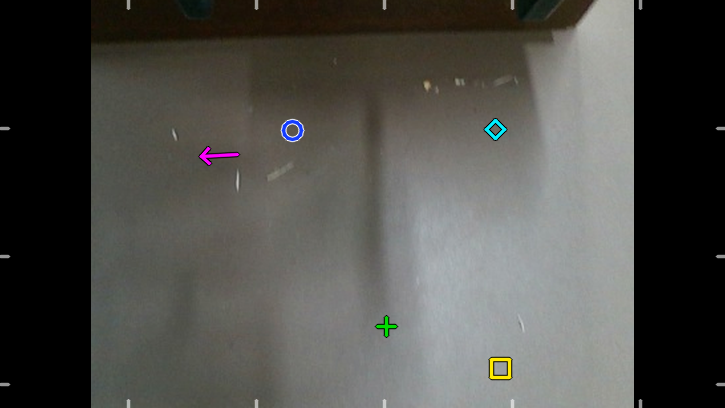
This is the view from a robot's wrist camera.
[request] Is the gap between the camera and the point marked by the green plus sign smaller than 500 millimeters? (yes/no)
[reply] yes
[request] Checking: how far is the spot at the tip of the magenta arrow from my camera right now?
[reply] It's roughly 287 millimeters from the lens.
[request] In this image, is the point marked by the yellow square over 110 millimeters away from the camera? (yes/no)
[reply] yes
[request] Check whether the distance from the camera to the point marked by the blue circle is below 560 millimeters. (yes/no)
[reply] yes
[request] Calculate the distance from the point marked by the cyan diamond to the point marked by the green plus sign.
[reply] Looks like 128 millimeters.
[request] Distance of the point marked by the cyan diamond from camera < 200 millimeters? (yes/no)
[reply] no
